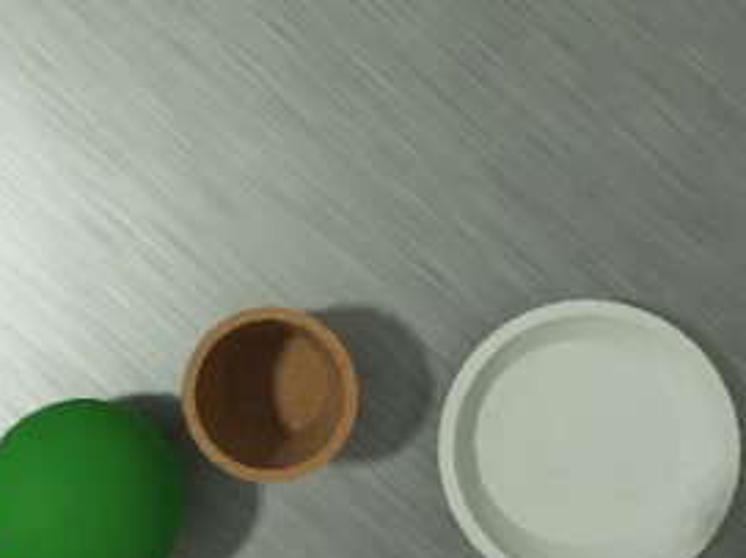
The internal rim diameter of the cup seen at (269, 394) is 4.0 cm.
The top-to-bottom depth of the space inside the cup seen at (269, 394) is 3.6 cm.
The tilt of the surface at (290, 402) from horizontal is 0°.
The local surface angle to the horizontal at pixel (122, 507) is 34°.
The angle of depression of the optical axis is 87°.
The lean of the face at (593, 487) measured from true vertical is 90°.
